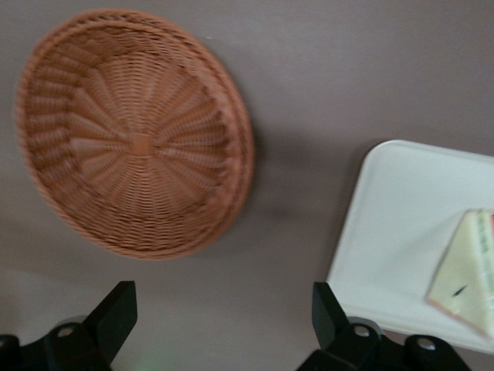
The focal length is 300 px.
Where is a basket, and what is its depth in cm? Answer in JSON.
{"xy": [136, 139], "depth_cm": 38.7}
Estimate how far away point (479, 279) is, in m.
0.397
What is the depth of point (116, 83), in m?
0.367
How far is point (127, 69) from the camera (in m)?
0.360
